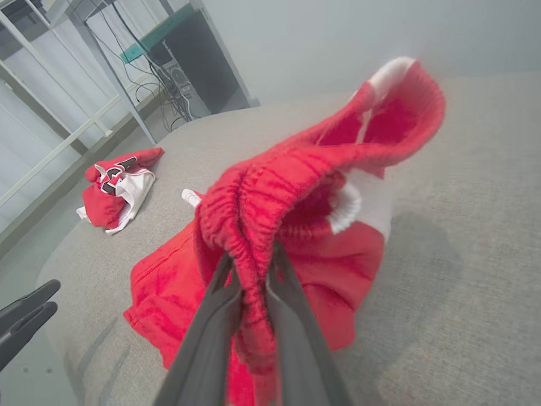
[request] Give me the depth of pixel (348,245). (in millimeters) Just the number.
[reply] 125
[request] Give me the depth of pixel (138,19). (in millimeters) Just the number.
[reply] 1565
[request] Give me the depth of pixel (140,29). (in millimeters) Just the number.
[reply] 1575
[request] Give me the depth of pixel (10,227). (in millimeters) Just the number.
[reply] 1363
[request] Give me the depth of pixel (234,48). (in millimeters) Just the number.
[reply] 734
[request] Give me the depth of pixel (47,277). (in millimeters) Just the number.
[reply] 426
